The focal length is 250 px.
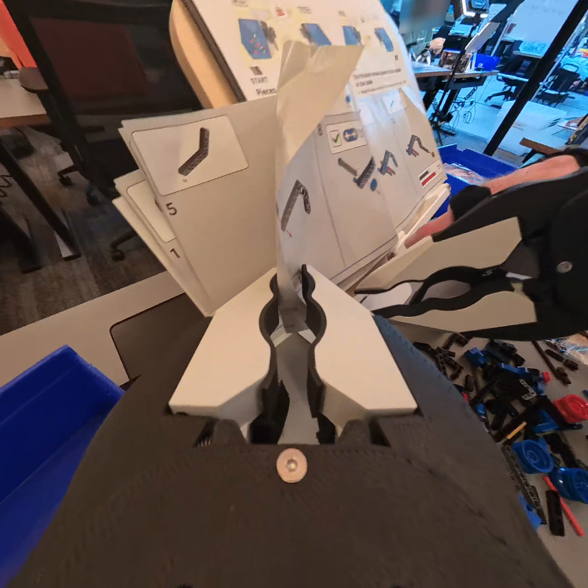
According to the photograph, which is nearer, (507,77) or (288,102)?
(288,102)

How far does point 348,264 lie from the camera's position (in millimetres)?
194

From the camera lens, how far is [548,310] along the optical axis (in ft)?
0.475

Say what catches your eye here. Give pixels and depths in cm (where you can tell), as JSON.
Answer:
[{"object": "instruction booklet", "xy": [206, 197], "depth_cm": 14.3}, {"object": "blue bin", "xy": [47, 429], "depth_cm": 23.3}, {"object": "large printed board", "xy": [286, 38]}]

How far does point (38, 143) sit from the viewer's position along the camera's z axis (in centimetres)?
222.2

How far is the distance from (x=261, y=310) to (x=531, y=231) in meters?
0.151

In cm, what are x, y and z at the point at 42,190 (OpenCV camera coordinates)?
(-180.7, -74.4, 177.0)

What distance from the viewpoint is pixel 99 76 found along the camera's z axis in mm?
778

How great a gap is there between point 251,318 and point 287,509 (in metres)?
0.059

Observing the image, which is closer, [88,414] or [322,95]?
[322,95]

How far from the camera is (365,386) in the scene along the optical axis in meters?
0.069

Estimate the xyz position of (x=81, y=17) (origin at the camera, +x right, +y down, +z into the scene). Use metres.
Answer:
(-0.559, -0.730, 0.651)

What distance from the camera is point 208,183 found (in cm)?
14.3

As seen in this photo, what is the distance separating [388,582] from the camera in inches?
1.44

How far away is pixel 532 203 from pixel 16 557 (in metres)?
0.447

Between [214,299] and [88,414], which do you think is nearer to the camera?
[214,299]

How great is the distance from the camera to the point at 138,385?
69mm

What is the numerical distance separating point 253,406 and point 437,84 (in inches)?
134.14
